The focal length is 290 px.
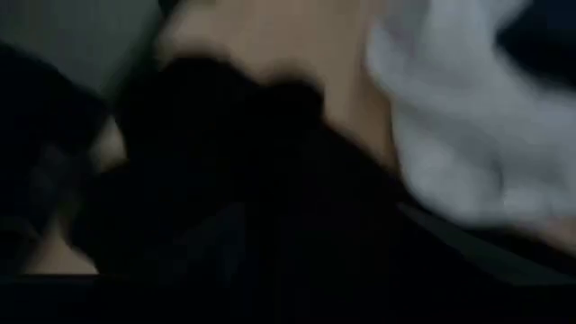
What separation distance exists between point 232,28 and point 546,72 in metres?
0.226

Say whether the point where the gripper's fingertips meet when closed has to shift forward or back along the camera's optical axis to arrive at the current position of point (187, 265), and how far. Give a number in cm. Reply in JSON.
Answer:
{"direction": "back", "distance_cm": 4.8}

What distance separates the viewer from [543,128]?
0.514ft

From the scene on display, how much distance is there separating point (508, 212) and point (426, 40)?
0.122 m

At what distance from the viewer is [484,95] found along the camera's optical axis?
6.50 inches

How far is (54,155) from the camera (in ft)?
0.605

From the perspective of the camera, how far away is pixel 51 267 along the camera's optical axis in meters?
0.179

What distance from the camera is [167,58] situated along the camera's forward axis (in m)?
0.238

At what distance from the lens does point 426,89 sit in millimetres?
181

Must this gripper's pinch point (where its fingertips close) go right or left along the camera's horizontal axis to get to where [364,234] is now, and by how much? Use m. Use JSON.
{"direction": "right", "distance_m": 0.037}

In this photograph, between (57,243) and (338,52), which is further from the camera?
(338,52)

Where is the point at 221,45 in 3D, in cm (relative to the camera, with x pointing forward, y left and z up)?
(25.0, 5.8, 10.1)

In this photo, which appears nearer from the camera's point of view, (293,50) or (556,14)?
(556,14)

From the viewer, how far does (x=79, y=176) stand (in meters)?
0.197

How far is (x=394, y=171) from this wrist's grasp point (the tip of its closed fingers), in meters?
0.114

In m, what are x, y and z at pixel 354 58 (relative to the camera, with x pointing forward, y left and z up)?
(0.246, -0.054, 0.089)

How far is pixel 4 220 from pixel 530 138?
28.3 centimetres

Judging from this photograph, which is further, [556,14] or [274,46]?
[274,46]

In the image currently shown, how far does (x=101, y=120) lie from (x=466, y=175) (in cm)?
25.8

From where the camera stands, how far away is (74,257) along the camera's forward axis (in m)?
0.180

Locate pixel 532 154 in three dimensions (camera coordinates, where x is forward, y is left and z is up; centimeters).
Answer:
(16.8, -14.1, 0.5)

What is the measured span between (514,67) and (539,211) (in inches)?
3.71

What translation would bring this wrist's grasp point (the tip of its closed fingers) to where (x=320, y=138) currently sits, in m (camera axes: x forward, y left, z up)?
(0.104, -0.012, 0.037)

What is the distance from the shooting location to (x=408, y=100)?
18.9cm

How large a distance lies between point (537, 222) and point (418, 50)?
0.447 ft
